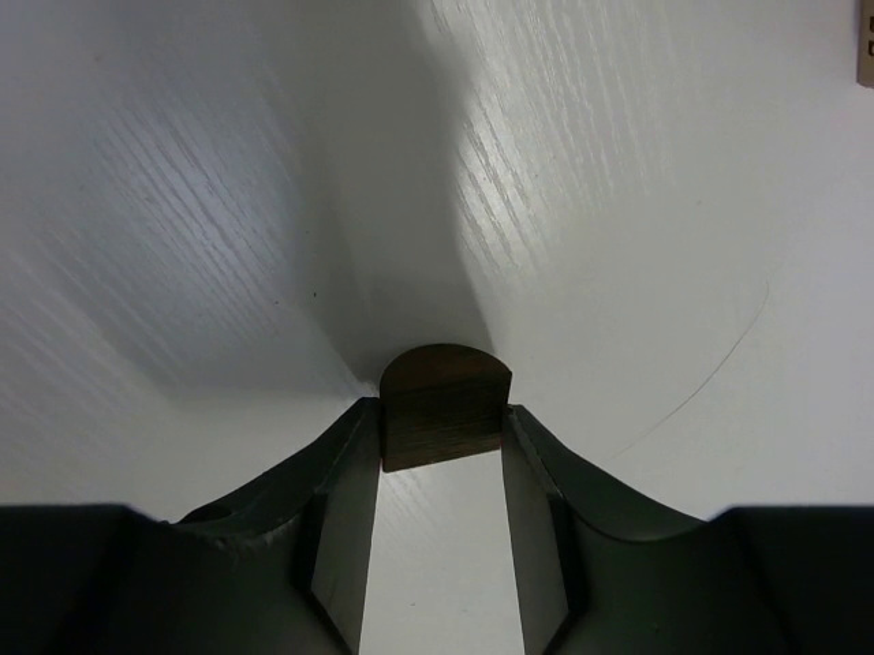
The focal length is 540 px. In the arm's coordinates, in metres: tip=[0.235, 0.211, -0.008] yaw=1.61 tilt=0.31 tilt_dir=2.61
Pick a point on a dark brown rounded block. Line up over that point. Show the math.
Dark brown rounded block: at (444, 392)
Spot straight below the gripper: (437, 412)
Offset right in the image ≈ 0.002 m
Offset up in the image ≈ 0.010 m
Image right, in the arm's axes = (cos(yaw), sin(yaw)) = (cos(1.61), sin(1.61)) = (-0.039, 0.999)
Image up, in the arm's axes = (-sin(yaw), cos(yaw)) = (-0.999, -0.039)
Move = offset right · image right + offset up · image up = 0.002 · (-0.039, 0.999) + 0.010 · (-0.999, -0.039) = (-0.010, 0.002) m
Target = tip + move = (0.235, 0.211) + (-0.010, 0.002) = (0.225, 0.213) m
Length of the move = √((-0.010)² + 0.002²) = 0.010 m
Lined up already (within 0.02 m)? 0.010 < 0.02, so yes
